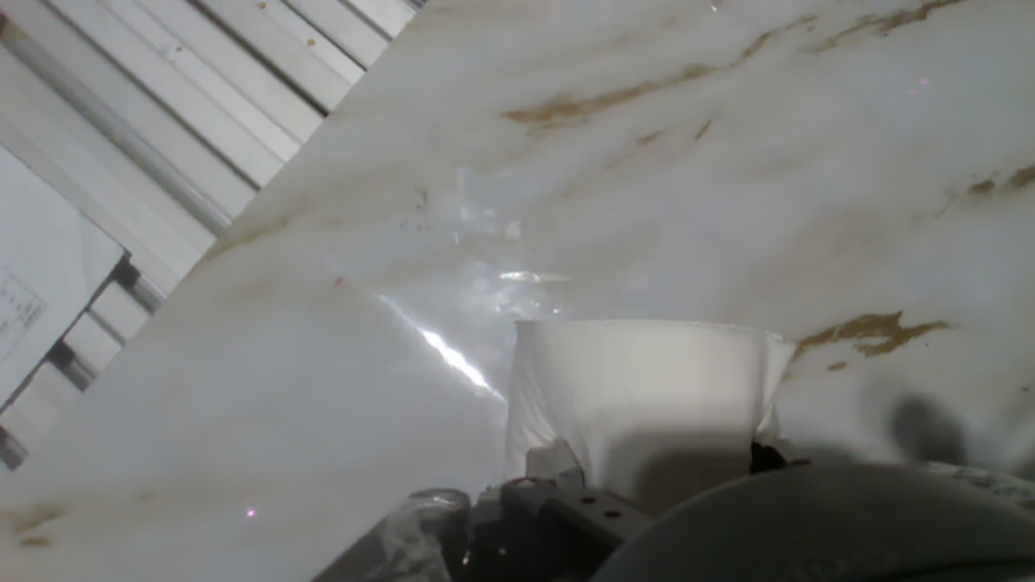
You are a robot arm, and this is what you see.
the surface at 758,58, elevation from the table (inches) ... 0
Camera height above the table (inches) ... 13
